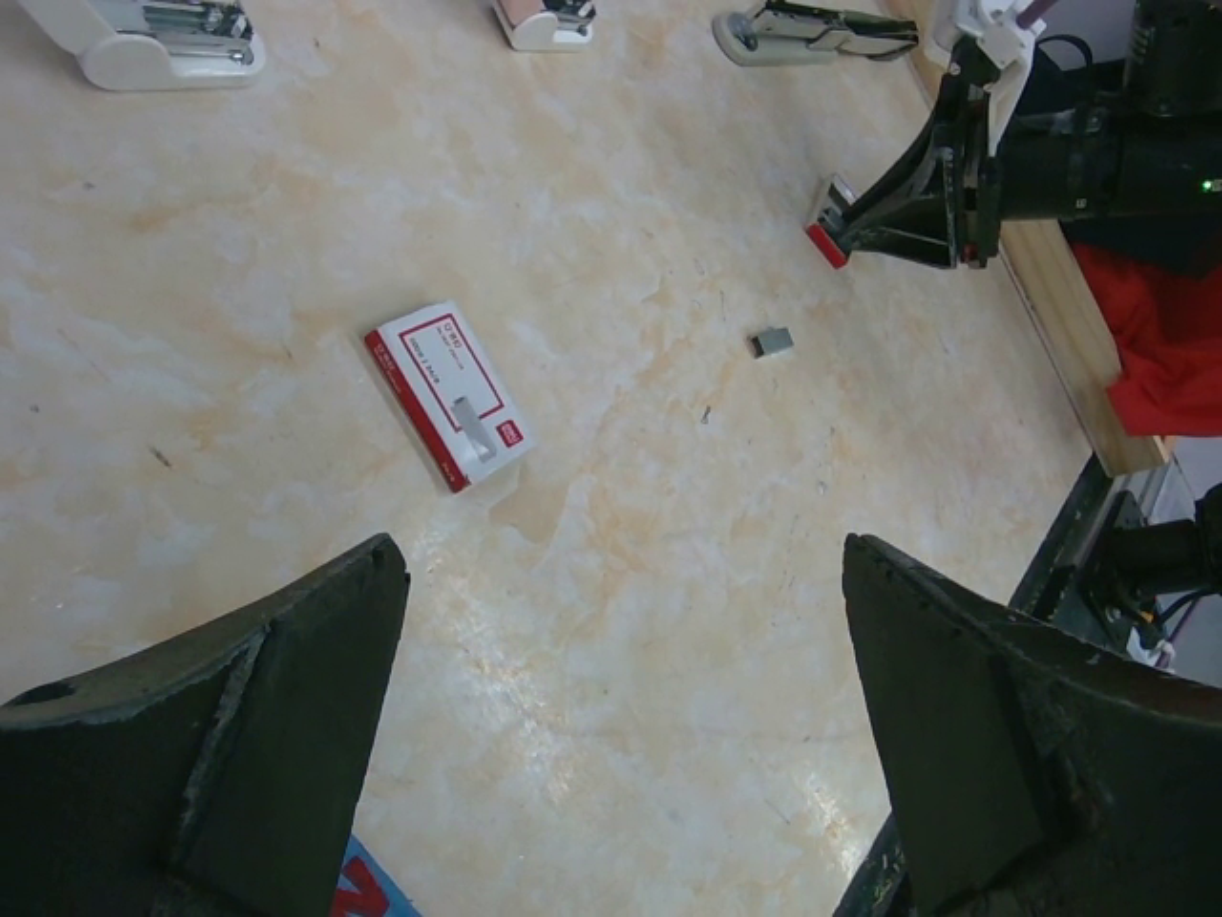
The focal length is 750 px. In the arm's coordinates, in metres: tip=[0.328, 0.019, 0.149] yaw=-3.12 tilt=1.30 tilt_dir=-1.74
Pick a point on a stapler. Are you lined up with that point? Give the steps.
Stapler: pixel (128, 42)
Spot straight below the gripper: (399, 638)
Offset right in the image ≈ -0.118 m
Offset up in the image ≈ 0.174 m
Image right, in the arm's axes = (cos(yaw), sin(yaw)) = (cos(-3.12), sin(-3.12)) = (-1.000, -0.022)
Image up, in the arm's axes = (-sin(yaw), cos(yaw)) = (0.022, -1.000)
Move = offset right · image right + offset up · image up = -0.118 · (-1.000, -0.022) + 0.174 · (0.022, -1.000) = (0.122, -0.171) m
New position = tip + move = (0.328, 0.019) + (0.122, -0.171) = (0.450, -0.152) m
Distance to move = √(0.122² + (-0.171)²) = 0.210 m
Lined up (within 0.02 m)? 0.210 ≥ 0.02, so no
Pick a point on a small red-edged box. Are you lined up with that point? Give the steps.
Small red-edged box: pixel (430, 358)
Spot straight below the gripper: (399, 638)
Offset right in the image ≈ -0.004 m
Offset up in the image ≈ 0.103 m
Image right, in the arm's axes = (cos(yaw), sin(yaw)) = (cos(-3.12), sin(-3.12)) = (-1.000, -0.022)
Image up, in the arm's axes = (-sin(yaw), cos(yaw)) = (0.022, -1.000)
Move = offset right · image right + offset up · image up = -0.004 · (-1.000, -0.022) + 0.103 · (0.022, -1.000) = (0.006, -0.103) m
New position = tip + move = (0.328, 0.019) + (0.006, -0.103) = (0.334, -0.084) m
Distance to move = √(0.006² + (-0.103)²) = 0.103 m
Lined up (within 0.02 m)? 0.103 ≥ 0.02, so no
